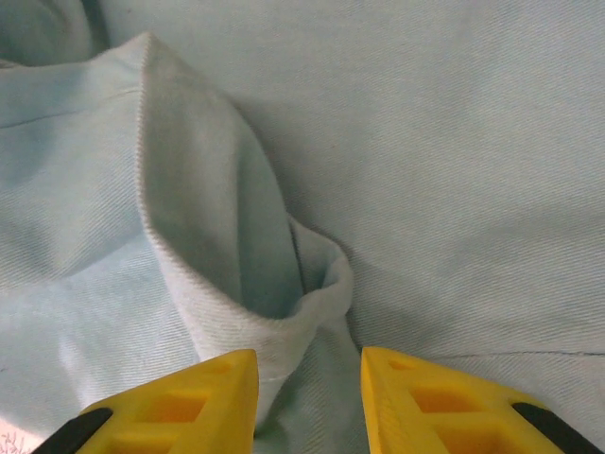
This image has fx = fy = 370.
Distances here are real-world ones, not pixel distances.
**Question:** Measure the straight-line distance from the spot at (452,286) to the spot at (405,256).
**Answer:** roughly 0.026 meters

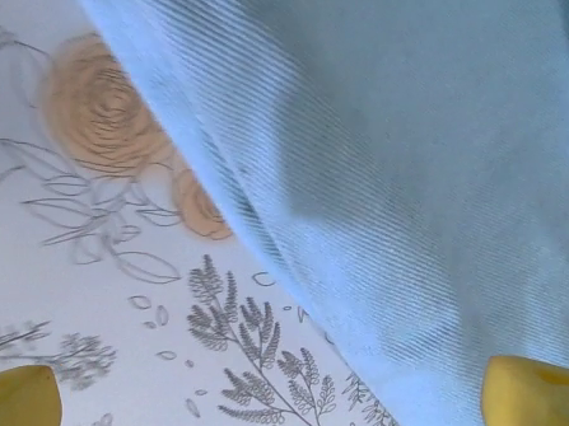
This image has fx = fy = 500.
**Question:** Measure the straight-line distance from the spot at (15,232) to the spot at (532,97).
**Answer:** roughly 0.194 meters

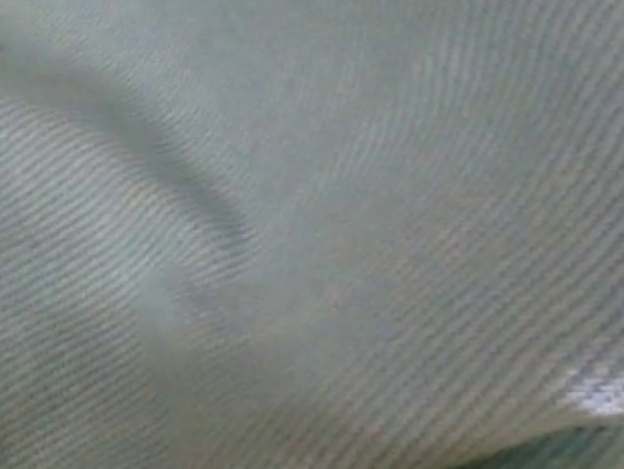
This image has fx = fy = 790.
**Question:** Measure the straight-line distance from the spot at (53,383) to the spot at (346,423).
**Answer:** roughly 0.045 meters

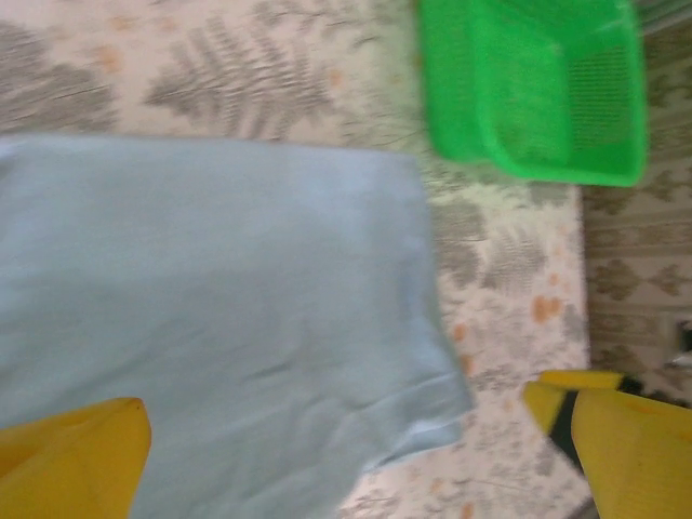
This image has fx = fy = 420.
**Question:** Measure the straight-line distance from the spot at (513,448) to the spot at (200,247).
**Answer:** roughly 0.466 meters

